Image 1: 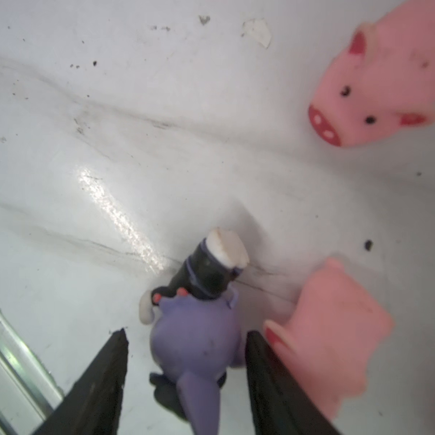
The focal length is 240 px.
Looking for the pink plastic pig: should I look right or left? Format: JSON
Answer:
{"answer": "right"}
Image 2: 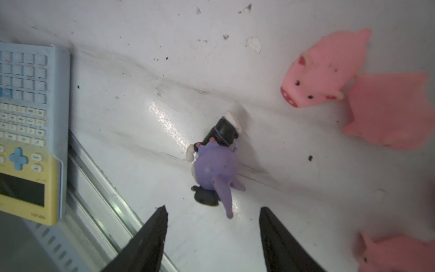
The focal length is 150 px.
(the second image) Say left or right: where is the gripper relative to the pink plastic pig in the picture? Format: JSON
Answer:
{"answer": "left"}
